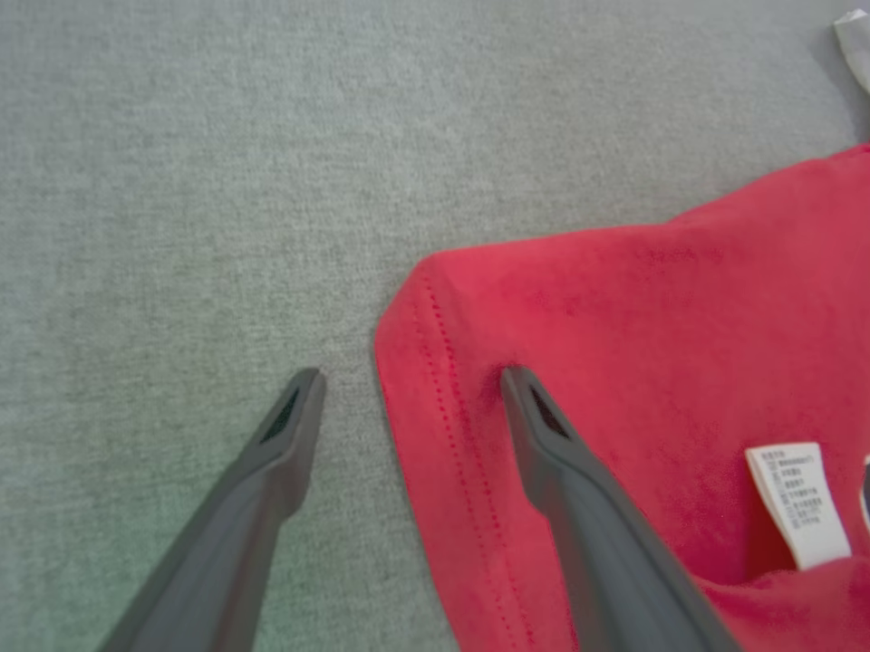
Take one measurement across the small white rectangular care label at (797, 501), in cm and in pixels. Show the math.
Real size ≈ 3.0 cm
Edges: (780, 444), (816, 564)
Size in pixels = √((816 - 780)² + (564 - 444)²) = 125 px
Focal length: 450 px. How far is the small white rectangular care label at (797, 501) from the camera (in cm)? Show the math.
Distance = focal length × real size / size in pixels = 450 × 3.0 / 125 = 10.8 cm
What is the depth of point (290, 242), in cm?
11.3
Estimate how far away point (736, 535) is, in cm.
11.5
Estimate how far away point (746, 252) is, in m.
0.14
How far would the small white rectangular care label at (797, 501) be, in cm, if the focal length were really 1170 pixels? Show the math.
Distance = focal length × real size / size in pixels = 1170 × 3.0 / 125 = 28.1 cm
